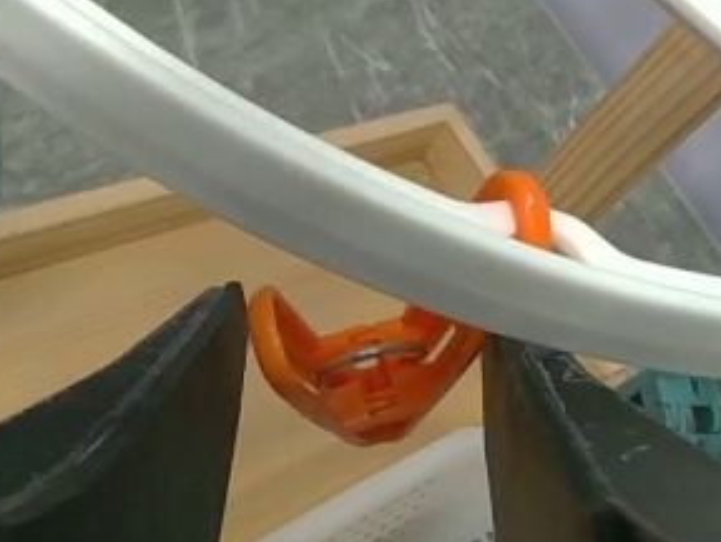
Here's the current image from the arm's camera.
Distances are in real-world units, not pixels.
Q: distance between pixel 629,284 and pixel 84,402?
~5.9 cm

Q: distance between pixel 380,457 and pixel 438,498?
~8.0 cm

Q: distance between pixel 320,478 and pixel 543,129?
~36.6 cm

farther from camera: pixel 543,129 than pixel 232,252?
Yes

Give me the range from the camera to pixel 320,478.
~57.1 cm

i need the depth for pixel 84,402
~10.0 cm

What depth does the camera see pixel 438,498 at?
~51.6 cm

